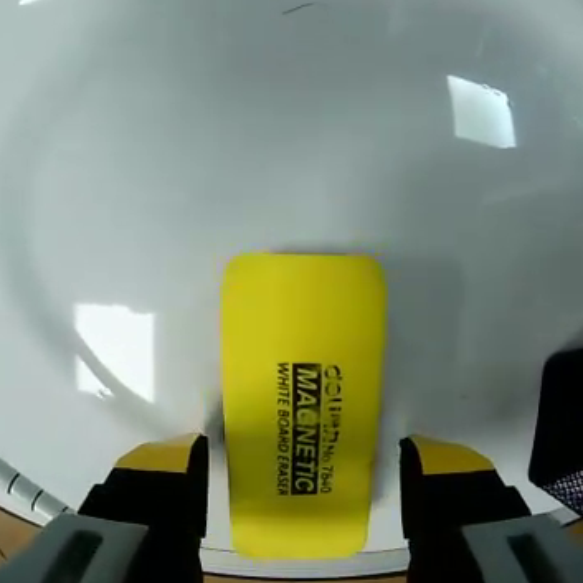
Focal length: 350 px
Input: Any idea how wide the yellow eraser is?
Output: Around 48 millimeters, I'd say.
